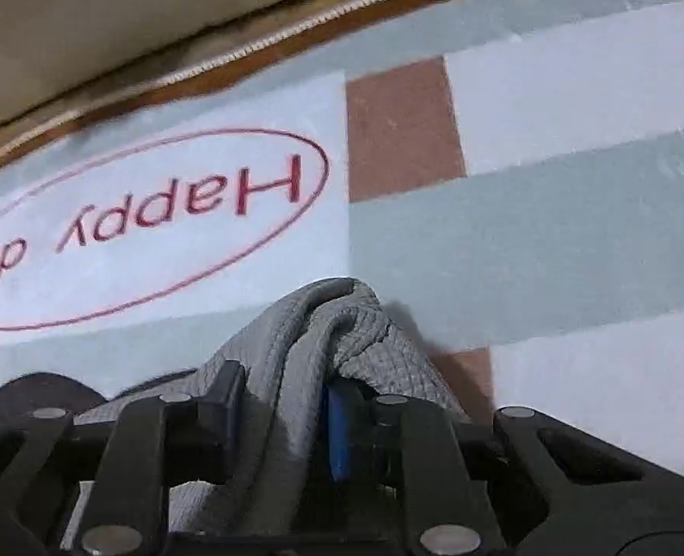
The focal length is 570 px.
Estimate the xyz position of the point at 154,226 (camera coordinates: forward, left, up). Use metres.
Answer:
(0.246, 0.083, 0.023)

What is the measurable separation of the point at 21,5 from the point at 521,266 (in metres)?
0.31

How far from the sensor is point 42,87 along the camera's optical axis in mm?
344

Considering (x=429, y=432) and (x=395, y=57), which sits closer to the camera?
(x=429, y=432)

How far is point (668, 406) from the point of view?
0.13 meters

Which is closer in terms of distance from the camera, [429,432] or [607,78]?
[429,432]

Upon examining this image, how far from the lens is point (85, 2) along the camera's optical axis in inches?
11.15

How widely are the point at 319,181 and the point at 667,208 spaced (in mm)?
124

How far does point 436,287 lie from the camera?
0.17m

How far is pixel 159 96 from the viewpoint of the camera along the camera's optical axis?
0.29 metres

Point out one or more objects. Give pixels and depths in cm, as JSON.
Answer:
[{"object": "blanket", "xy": [595, 188], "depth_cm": 16.3}, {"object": "grey garment", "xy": [325, 327], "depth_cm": 13.7}]

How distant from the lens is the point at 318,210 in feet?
0.68

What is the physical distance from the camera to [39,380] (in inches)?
9.40

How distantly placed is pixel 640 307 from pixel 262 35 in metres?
0.22

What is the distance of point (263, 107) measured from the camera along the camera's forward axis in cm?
24.5

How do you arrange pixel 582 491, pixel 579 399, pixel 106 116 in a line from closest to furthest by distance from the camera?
1. pixel 582 491
2. pixel 579 399
3. pixel 106 116

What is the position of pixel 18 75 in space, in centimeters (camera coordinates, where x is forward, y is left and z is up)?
(33.2, 22.0, 13.7)

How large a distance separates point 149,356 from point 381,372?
0.393ft
